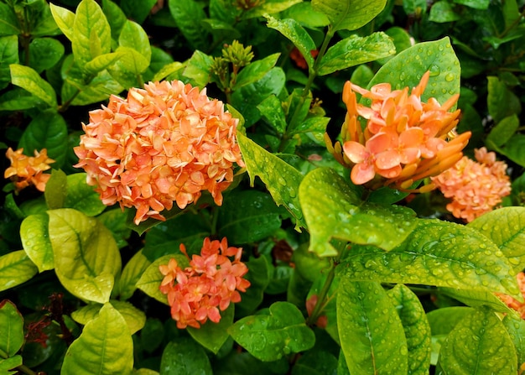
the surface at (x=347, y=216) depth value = 37.2 cm
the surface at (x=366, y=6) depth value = 45.1 cm
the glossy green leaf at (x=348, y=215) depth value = 37.4 cm
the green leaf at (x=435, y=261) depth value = 39.1 cm
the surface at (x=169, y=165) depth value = 44.8 cm
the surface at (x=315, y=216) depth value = 35.5 cm
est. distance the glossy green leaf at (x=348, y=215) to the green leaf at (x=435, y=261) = 6.0 cm
